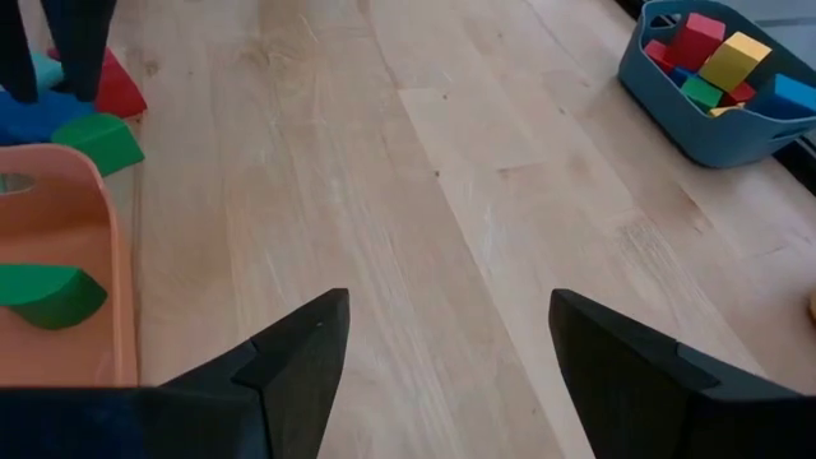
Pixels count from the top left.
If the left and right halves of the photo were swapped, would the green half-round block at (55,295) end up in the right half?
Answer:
yes
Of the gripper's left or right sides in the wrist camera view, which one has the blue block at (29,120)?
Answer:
left
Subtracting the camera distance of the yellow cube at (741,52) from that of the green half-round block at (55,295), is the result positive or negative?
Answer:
negative
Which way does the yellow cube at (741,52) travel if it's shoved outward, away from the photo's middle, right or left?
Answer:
right
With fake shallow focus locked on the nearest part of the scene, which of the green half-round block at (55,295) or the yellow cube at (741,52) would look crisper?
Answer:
the green half-round block
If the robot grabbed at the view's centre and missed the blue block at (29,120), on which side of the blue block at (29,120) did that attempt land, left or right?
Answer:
right
